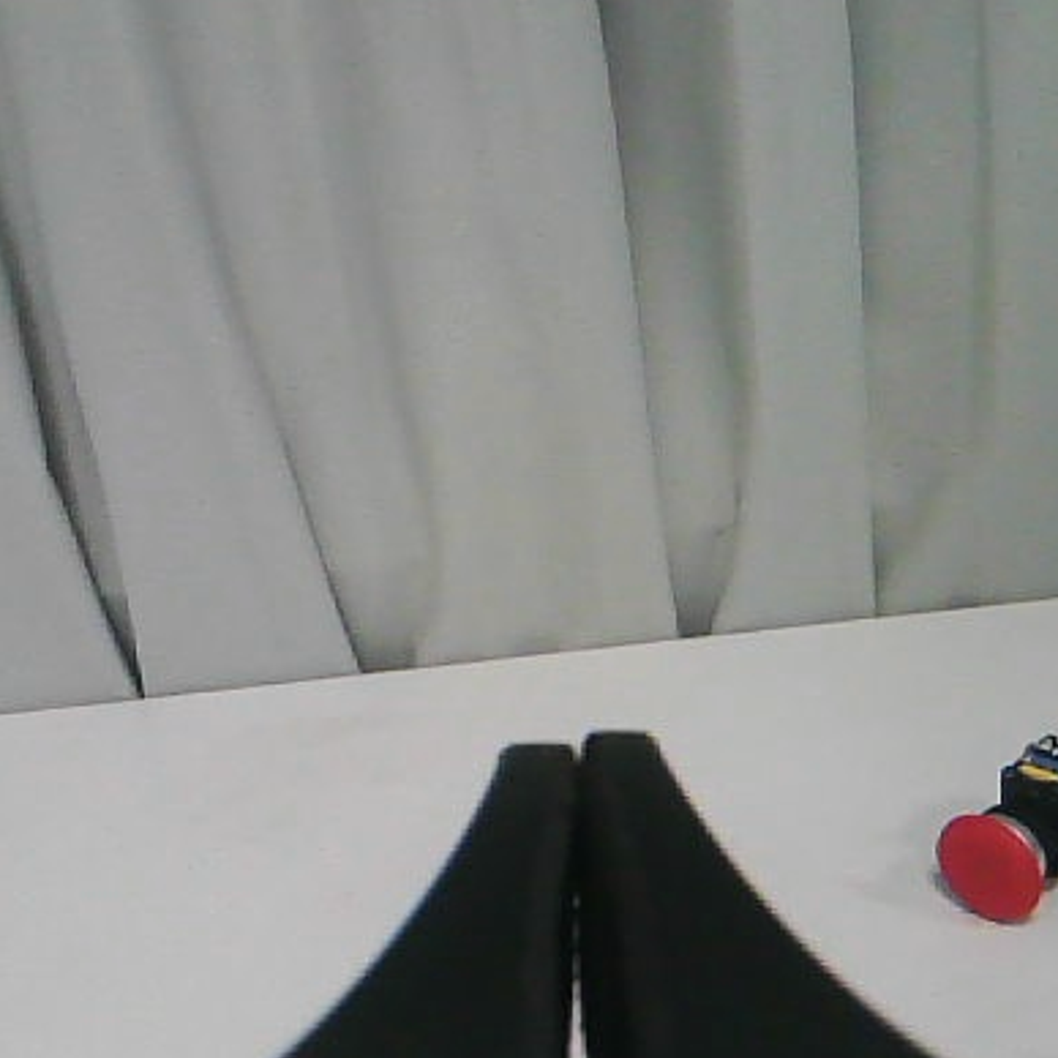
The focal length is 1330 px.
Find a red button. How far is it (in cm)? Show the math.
Pixel: (993, 865)
Opposite edges: (942, 867), (1043, 867)
Size in the image = 1043 - 942 = 101 px
Actual size ≈ 3.8 cm
Depth = focal length × actual size / size in the image = 1330 × 3.8 / 101 = 50.0 cm
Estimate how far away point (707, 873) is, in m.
0.096
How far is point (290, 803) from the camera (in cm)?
61.7
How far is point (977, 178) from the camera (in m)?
0.621
